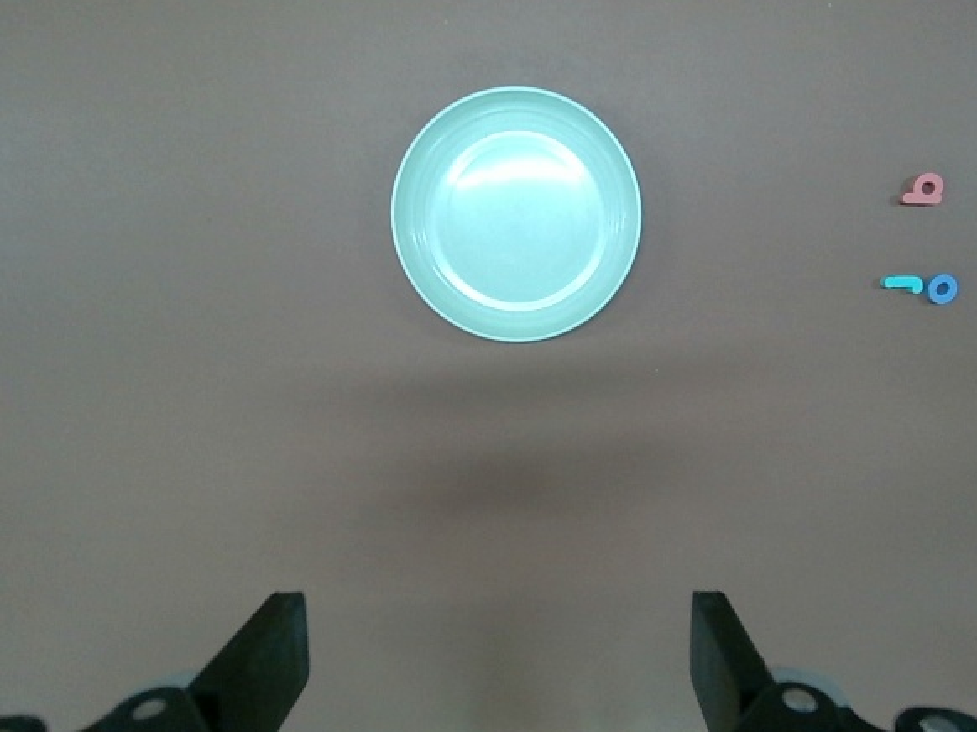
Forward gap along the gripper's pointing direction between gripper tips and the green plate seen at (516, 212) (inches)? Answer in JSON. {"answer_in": 15.0}
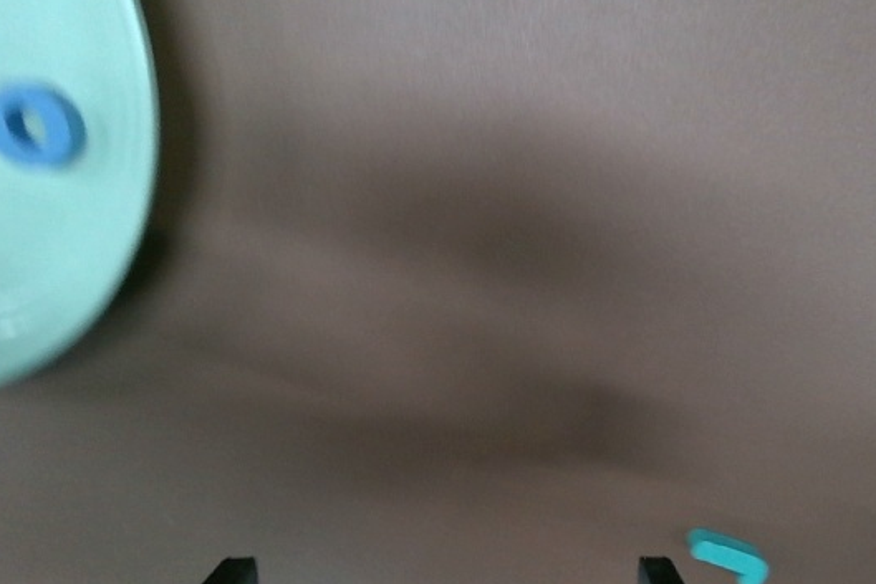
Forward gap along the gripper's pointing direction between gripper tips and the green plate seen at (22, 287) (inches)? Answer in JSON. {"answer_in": 1.7}
